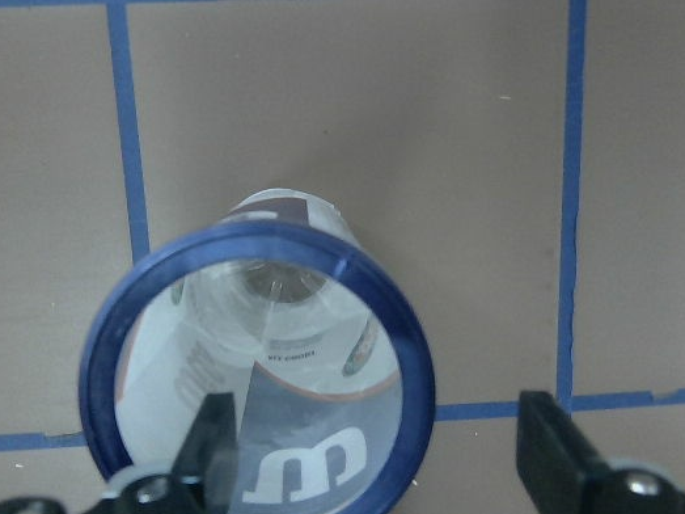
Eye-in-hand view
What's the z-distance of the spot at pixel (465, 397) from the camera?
about 360 millimetres

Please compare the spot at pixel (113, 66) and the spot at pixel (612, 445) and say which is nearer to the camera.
the spot at pixel (113, 66)

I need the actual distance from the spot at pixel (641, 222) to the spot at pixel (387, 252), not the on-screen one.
about 147 millimetres

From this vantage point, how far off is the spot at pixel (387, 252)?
about 344 millimetres

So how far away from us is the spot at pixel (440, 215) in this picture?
about 343 millimetres

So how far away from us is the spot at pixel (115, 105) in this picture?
about 321 millimetres

